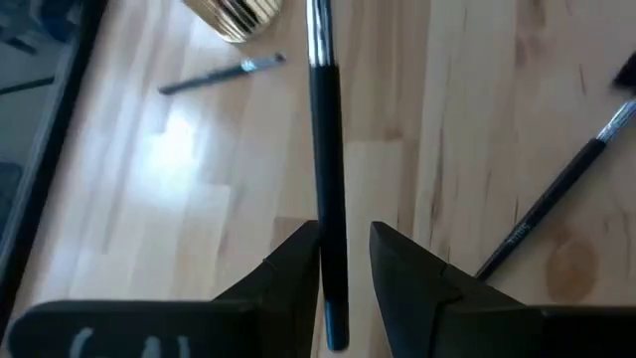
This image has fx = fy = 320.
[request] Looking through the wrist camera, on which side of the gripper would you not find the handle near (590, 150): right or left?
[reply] left
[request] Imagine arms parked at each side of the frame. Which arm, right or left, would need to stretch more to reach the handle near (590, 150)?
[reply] left
